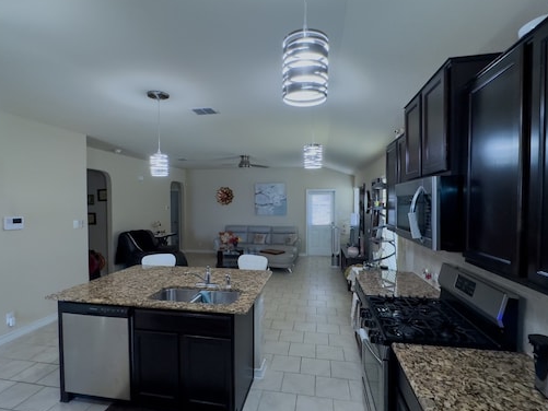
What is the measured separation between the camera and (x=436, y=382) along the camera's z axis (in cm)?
125

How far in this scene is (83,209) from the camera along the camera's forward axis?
4.61 meters

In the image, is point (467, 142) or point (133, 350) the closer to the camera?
point (467, 142)

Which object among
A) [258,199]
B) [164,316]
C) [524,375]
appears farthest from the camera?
[258,199]

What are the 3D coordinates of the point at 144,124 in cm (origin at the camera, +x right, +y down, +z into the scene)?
(-171, -107, 409)

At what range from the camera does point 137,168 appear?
706cm

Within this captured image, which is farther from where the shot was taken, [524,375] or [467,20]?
[467,20]

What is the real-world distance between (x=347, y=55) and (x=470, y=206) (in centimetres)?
129

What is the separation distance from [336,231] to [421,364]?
7.67 m

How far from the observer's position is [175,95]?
9.90ft

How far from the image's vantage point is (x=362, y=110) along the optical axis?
325 centimetres

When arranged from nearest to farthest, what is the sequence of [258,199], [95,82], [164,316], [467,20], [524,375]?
[524,375]
[467,20]
[164,316]
[95,82]
[258,199]

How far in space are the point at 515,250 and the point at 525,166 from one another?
1.02ft

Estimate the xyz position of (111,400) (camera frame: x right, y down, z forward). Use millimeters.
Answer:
(-1315, 1574, 2438)

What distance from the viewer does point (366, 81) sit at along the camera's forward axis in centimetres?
253

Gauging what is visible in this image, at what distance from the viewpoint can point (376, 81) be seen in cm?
248

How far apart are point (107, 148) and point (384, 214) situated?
506 cm

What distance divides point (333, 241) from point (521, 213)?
7.90 meters

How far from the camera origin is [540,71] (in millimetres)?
1066

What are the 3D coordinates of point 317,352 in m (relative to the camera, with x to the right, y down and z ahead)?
(0.47, 1.60, 3.36)

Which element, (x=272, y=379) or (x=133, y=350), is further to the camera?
(x=272, y=379)

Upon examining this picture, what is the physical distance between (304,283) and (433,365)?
488cm

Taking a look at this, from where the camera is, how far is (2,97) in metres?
3.01
